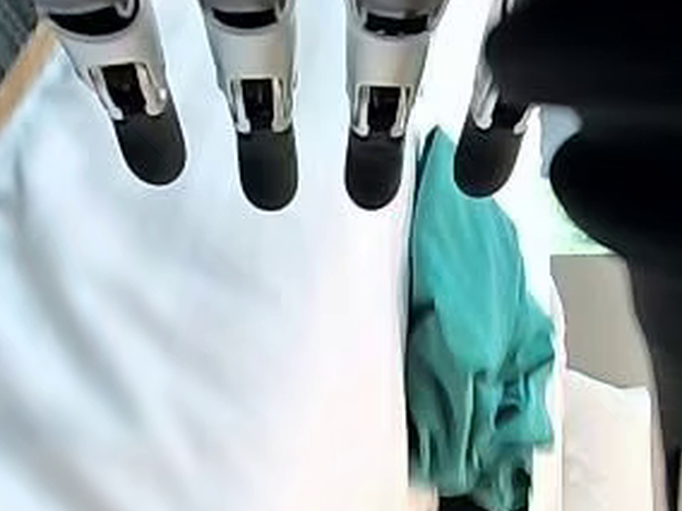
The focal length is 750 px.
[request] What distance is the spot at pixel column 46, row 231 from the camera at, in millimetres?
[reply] 417 millimeters from the camera.
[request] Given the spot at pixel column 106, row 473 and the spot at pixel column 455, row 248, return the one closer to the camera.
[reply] The spot at pixel column 106, row 473 is closer to the camera.
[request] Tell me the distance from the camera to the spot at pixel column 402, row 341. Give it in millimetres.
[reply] Estimated at 443 millimeters.
